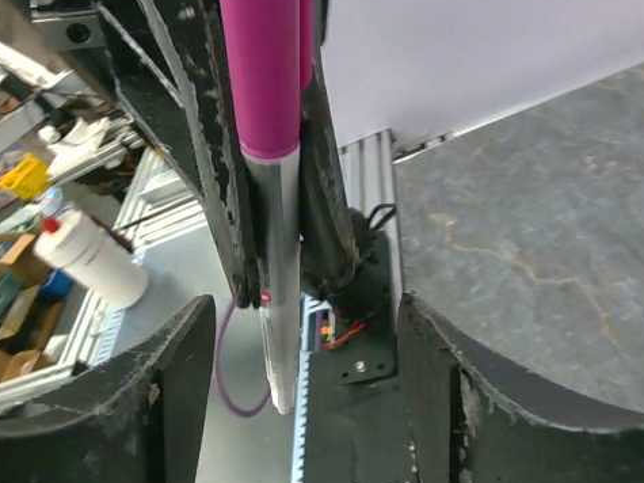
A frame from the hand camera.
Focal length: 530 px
Q: Distance of the point at x=503, y=19 from the lens? No need to be exact. Tell me briefly.
A: About 27 inches.
Q: Is the distance from the camera to the point at x=109, y=457 greater than the distance to the point at x=294, y=224? (yes/no)
A: no
Q: Between the point at x=560, y=225 and the point at x=391, y=170, which is nearer the lens? Tell me briefly.
A: Closer: the point at x=560, y=225
Q: What's the z-distance of the point at x=437, y=103 from the camera? No need to be exact. Tell me briefly.
A: Estimated at 30 inches.
Q: distance camera the point at x=263, y=164
No need to be exact. Tell me briefly.
A: Roughly 4 inches from the viewpoint.
